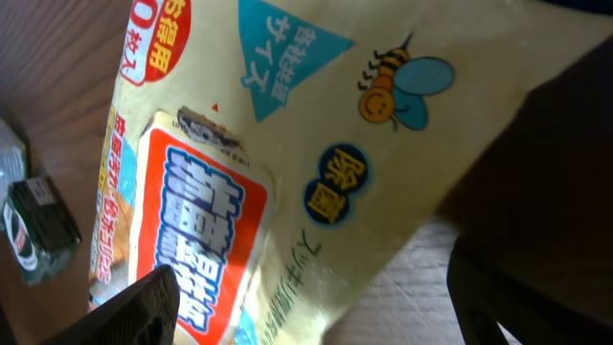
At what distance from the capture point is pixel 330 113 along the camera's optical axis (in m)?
0.10

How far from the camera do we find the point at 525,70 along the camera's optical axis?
7.6 cm

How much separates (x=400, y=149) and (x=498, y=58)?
1.30 inches

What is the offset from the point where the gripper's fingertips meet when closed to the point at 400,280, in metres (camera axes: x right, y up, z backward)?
(0.033, -0.002, -0.011)

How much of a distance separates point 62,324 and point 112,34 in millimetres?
297

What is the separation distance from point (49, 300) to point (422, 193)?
38.0 centimetres

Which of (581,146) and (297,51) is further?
(297,51)

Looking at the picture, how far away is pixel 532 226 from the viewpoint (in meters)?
0.08

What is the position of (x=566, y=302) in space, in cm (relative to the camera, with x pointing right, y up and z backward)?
(7.0, -3.5, -8.2)

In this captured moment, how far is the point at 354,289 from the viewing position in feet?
0.35

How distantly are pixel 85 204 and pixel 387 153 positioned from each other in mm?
221

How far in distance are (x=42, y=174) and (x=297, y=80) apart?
0.26 m

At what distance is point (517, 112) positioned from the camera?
0.258 feet

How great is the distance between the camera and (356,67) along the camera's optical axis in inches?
3.65

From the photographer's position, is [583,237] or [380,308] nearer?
[583,237]

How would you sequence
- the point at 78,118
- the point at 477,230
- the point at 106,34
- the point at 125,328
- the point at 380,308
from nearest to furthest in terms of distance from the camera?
the point at 125,328 → the point at 477,230 → the point at 380,308 → the point at 106,34 → the point at 78,118

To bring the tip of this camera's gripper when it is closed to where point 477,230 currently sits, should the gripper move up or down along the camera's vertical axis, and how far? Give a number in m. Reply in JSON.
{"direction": "up", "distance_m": 0.018}

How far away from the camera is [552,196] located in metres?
0.08

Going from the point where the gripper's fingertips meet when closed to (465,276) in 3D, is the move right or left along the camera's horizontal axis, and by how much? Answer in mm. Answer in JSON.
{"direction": "right", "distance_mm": 44}

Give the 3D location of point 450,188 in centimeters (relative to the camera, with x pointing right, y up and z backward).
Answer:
(4.3, -0.5, -9.1)

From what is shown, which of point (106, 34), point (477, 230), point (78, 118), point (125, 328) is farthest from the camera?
point (78, 118)

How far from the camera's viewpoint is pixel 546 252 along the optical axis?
8.2 cm

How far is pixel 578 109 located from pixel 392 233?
56mm

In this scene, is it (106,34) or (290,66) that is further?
(106,34)

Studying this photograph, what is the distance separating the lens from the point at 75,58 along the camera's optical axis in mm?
183

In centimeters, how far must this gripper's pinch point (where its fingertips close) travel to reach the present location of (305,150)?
4.2

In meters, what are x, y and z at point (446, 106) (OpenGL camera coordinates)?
(0.039, 0.018, -0.085)
